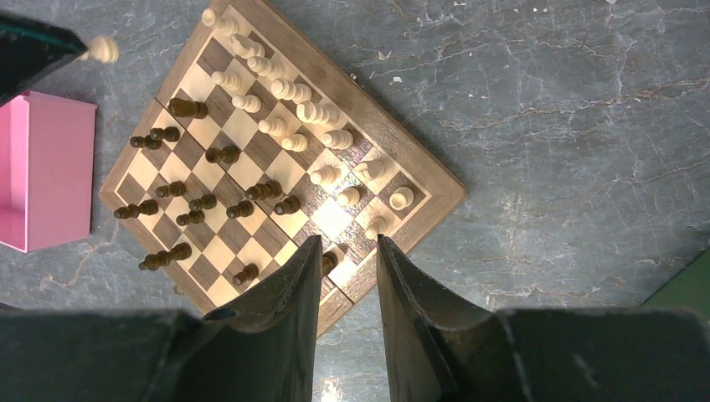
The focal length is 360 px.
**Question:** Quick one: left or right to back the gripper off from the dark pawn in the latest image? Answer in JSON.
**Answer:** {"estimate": "right"}

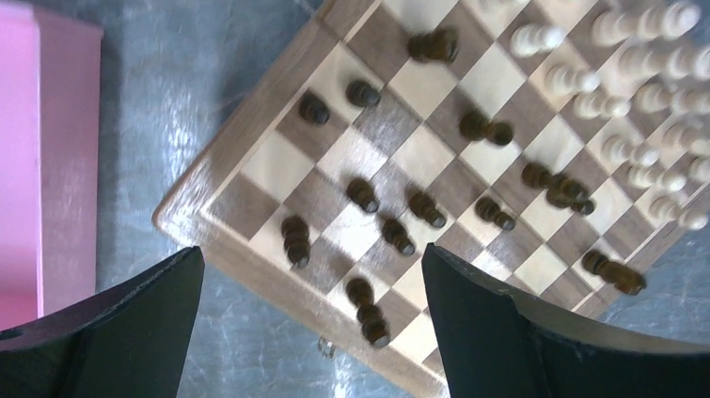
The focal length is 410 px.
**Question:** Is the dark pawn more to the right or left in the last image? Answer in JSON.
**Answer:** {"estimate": "right"}

